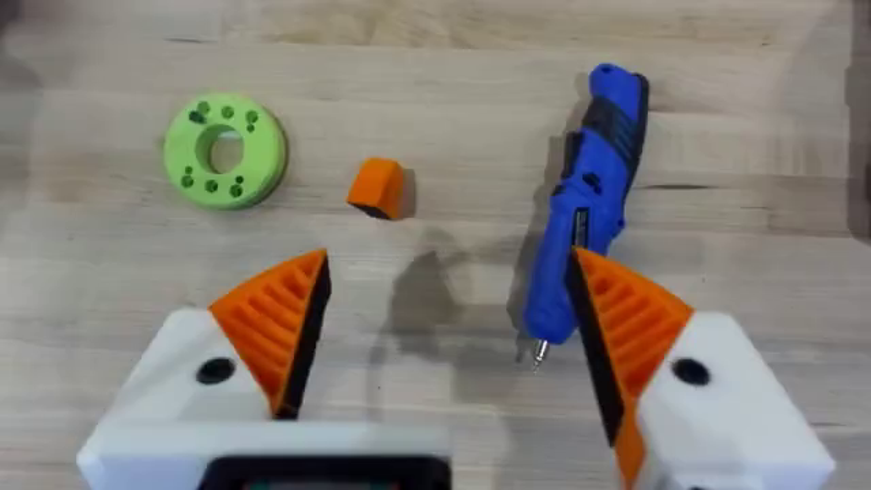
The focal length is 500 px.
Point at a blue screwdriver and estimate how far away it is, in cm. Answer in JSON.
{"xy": [596, 204], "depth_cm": 34.2}
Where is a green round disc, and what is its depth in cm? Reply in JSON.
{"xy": [223, 150], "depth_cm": 39.4}
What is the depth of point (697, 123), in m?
0.385
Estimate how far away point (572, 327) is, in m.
0.342
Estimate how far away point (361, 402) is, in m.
0.381
